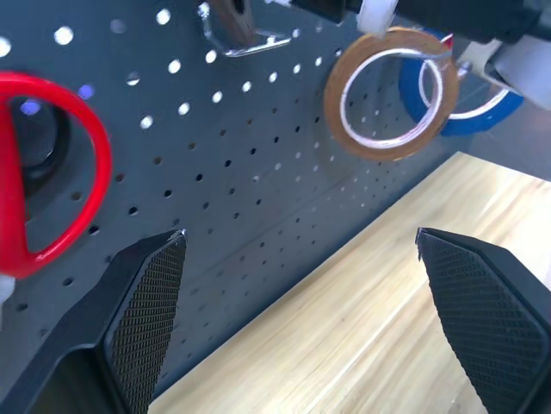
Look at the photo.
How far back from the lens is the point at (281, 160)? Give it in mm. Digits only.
283
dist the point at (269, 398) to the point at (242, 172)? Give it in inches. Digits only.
7.7
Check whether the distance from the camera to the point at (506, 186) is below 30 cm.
no
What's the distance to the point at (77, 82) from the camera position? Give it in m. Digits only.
0.152
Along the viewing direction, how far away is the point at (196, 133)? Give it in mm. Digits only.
210
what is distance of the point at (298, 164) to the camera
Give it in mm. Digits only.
302
